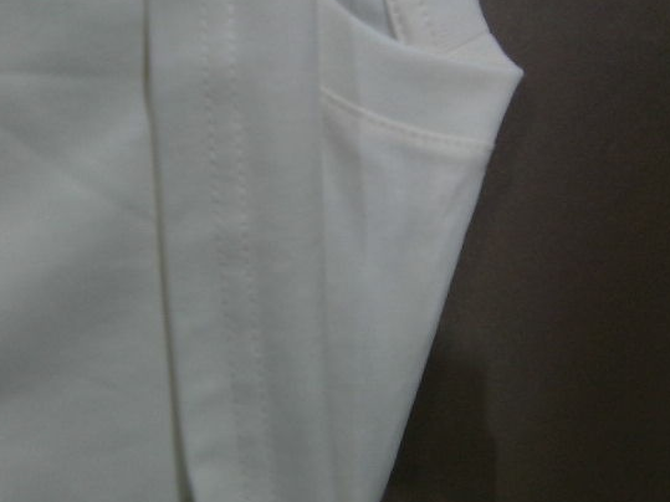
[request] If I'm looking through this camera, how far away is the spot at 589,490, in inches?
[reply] 6.9
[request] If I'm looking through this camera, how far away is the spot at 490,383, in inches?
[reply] 6.5
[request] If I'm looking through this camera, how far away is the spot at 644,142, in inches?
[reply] 6.8
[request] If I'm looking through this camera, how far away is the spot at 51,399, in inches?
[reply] 5.4
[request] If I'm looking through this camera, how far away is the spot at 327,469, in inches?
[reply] 6.0
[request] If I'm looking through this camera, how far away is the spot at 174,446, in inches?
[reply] 5.7
